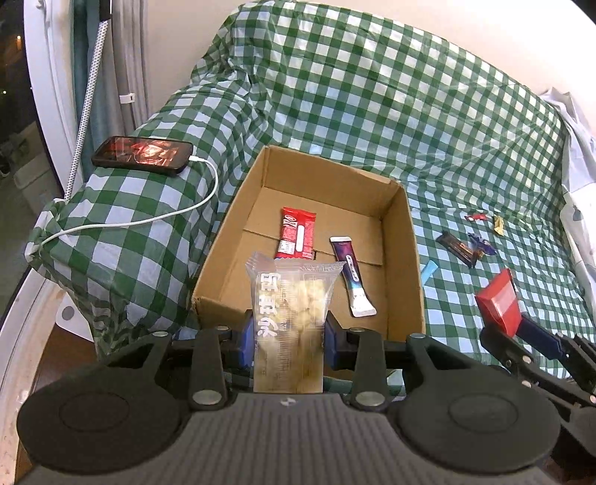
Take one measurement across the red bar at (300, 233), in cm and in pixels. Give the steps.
Physical size ~ 5.9 cm
Edges: (280, 232), (313, 235)
Apparent size = sqrt((313 - 280)**2 + (235 - 232)**2) = 33 px
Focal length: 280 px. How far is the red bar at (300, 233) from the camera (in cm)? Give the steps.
Depth = focal length * physical size / apparent size = 280 * 5.9 / 33 = 50.1 cm
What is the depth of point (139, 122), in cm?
81.1
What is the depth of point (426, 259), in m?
0.55
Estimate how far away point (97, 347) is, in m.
0.38
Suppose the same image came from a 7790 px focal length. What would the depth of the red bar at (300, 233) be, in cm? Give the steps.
Depth = focal length * physical size / apparent size = 7790 * 5.9 / 33 = 1392.8 cm
